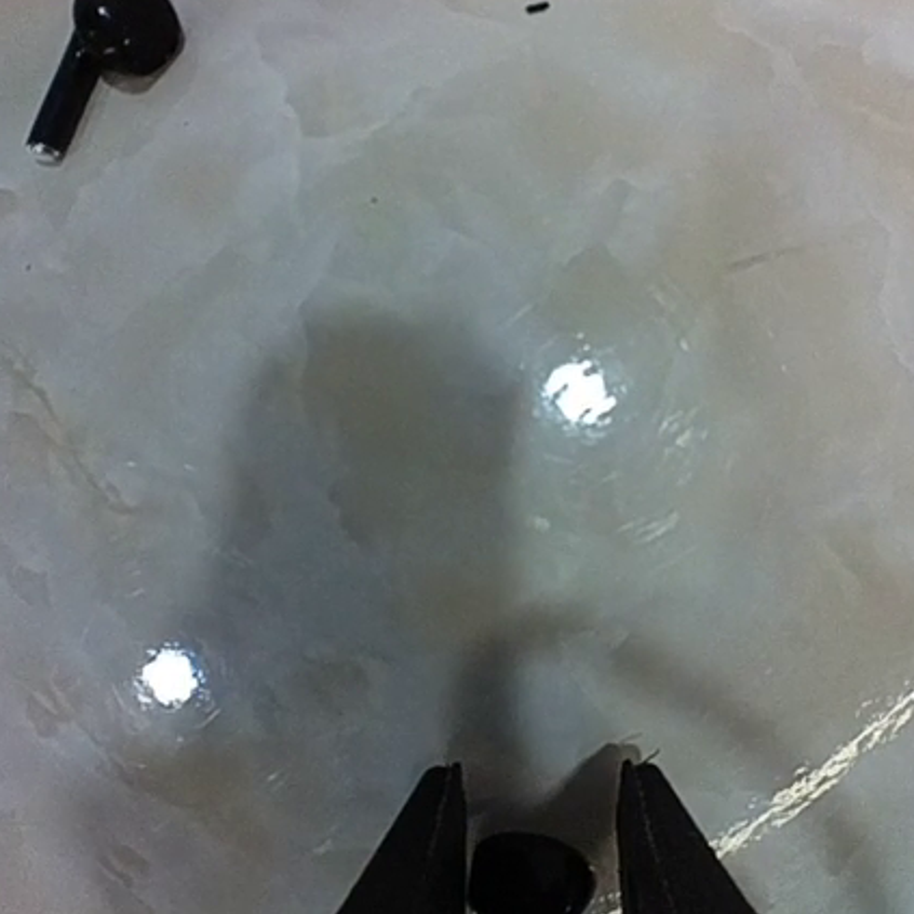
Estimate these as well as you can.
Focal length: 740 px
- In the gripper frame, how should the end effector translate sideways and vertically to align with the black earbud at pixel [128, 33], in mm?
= left by 60 and up by 102
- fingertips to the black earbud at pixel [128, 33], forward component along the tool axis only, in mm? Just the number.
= 39
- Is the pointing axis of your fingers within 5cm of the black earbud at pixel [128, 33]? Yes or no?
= no
